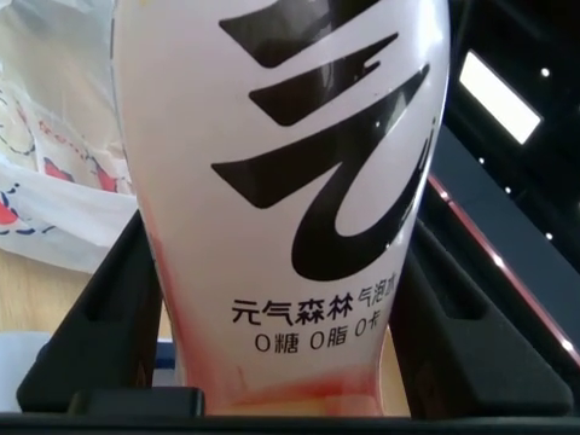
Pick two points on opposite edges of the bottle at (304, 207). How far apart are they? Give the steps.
Physical size ≈ 5.2 cm
Opposite edges: (140, 207), (416, 207)
Size in the image = 416 − 140 = 276 px
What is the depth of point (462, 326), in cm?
7.6
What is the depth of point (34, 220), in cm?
21.0
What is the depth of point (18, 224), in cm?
20.8
